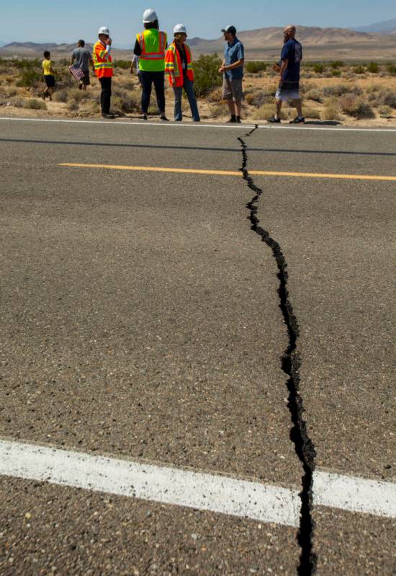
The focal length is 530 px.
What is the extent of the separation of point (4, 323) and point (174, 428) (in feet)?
4.52

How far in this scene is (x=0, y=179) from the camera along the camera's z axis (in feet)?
19.4

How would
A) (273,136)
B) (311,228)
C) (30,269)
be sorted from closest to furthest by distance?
(30,269)
(311,228)
(273,136)

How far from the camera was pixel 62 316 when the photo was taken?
10.3ft

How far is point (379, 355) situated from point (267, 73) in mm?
36292

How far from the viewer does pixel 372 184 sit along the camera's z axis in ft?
18.6

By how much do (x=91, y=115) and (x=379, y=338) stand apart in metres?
10.9

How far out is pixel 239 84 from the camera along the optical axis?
10438mm

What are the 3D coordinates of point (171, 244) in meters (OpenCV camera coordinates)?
(-0.21, -0.34, 4.17)

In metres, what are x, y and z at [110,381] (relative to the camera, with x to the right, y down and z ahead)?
(-0.42, 0.45, 2.55)

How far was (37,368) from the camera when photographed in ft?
8.73

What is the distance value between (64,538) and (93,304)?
1.70 m

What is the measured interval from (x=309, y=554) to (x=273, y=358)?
3.76 ft

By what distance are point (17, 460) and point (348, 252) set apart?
2.84 metres

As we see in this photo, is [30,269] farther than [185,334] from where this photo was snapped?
Yes

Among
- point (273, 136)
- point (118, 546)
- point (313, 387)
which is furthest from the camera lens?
point (273, 136)

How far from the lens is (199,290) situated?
347cm

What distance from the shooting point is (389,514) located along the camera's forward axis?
73.0 inches

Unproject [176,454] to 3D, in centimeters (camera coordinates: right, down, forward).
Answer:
(-9, 66, 211)

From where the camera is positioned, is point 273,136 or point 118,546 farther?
point 273,136

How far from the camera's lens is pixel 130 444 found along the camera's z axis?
2168 millimetres

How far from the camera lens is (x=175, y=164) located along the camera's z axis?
6.46 meters

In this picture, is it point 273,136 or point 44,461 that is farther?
point 273,136
